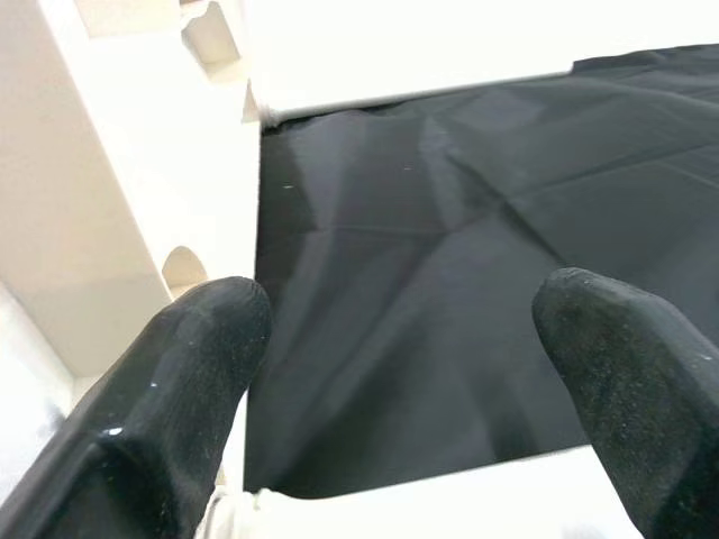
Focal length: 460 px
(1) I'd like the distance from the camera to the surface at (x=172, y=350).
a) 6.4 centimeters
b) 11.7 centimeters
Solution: a)
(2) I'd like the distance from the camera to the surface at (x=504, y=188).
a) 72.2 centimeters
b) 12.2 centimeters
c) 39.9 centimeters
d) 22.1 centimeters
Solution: c)
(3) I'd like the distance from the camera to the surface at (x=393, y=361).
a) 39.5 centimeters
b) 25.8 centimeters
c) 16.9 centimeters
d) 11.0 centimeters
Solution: b)
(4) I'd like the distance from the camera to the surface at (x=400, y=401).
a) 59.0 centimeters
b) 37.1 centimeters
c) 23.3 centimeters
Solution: c)
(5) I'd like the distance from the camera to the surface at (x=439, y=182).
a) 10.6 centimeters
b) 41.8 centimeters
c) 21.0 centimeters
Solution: b)
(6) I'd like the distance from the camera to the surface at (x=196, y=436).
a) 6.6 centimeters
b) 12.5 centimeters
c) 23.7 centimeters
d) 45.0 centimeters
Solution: a)
